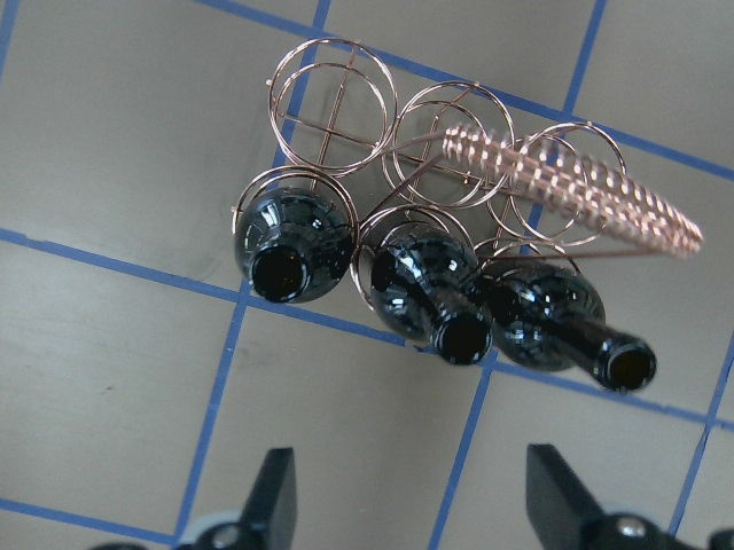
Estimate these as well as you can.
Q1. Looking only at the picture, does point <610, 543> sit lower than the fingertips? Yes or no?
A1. Yes.

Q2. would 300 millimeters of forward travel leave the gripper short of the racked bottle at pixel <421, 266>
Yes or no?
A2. no

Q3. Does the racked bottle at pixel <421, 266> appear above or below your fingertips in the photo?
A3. The racked bottle at pixel <421, 266> appears above the fingertips in the photo.

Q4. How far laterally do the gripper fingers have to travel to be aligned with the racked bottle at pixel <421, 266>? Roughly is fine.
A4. From here, 18 millimeters right.

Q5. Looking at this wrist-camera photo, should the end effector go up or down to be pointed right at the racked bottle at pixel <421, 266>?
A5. Move the hand up.

